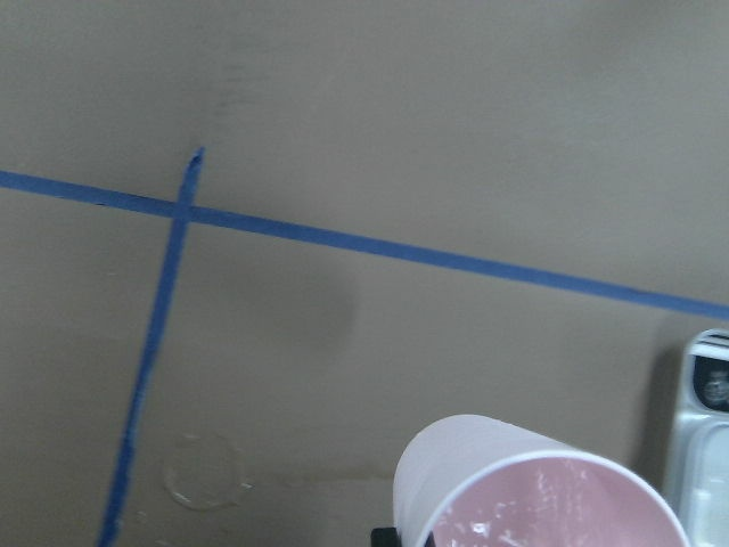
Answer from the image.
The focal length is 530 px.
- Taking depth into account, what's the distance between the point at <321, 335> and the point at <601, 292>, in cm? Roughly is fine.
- approx. 19 centimetres
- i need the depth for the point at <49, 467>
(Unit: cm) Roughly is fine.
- approx. 30 centimetres
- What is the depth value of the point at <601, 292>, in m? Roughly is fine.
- approx. 0.35 metres
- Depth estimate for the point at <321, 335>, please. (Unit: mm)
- approx. 326 millimetres
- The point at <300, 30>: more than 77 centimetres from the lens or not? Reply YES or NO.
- NO
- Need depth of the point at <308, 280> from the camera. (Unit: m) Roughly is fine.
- approx. 0.33 metres
